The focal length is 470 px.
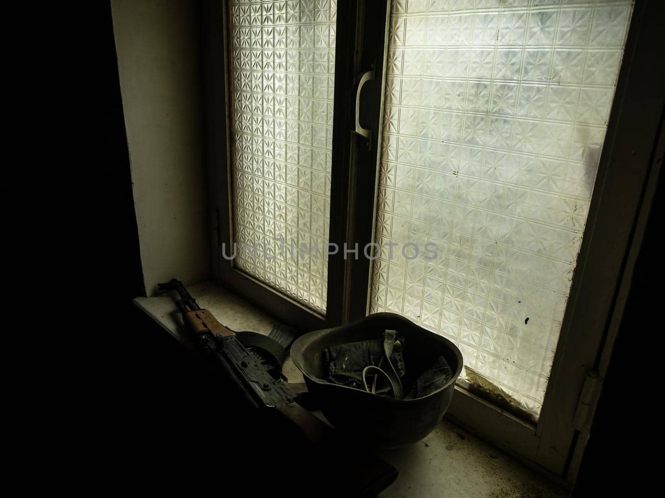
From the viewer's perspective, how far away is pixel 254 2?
125 cm

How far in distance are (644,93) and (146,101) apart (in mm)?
1264

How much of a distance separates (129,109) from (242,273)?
605 mm

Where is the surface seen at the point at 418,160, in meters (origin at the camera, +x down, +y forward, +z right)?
(-0.18, 0.96, 0.17)

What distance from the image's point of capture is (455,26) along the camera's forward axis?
0.85m

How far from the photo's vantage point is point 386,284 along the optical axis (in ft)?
3.64

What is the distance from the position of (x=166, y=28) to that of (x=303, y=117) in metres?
0.56

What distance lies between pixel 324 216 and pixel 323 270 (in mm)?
151

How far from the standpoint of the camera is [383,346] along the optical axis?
0.99 metres

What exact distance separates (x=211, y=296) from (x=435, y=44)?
3.61 feet

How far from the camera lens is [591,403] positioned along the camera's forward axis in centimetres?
81

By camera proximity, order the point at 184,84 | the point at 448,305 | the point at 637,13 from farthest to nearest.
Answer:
1. the point at 184,84
2. the point at 448,305
3. the point at 637,13

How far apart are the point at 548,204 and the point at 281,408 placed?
67 cm

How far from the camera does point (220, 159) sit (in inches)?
59.0

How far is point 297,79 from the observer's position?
1.17 meters

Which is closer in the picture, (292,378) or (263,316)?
(292,378)

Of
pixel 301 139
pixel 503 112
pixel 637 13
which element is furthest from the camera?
pixel 301 139

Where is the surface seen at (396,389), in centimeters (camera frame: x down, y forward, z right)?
(28, 93, 13)

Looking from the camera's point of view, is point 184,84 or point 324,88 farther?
point 184,84

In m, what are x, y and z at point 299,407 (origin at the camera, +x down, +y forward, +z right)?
(0.34, 1.02, -0.07)

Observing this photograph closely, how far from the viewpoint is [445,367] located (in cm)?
90

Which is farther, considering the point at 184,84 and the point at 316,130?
the point at 184,84

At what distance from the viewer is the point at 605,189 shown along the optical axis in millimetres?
717
